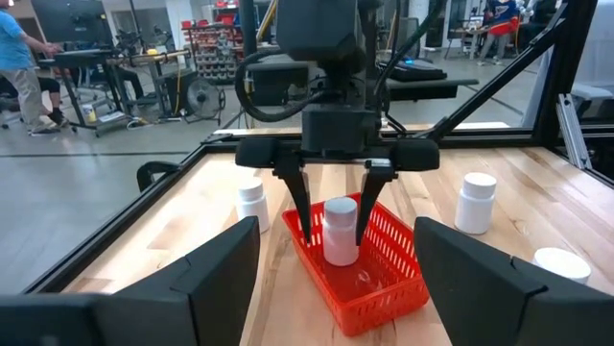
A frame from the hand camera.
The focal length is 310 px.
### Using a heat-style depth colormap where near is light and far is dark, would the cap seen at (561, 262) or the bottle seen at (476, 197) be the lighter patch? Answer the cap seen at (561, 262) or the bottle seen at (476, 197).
the cap

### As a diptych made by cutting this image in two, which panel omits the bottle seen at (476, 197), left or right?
left

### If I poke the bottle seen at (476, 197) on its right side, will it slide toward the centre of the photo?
yes

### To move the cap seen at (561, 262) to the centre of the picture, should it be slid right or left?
left

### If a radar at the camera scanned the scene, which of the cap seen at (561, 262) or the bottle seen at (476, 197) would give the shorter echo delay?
the cap

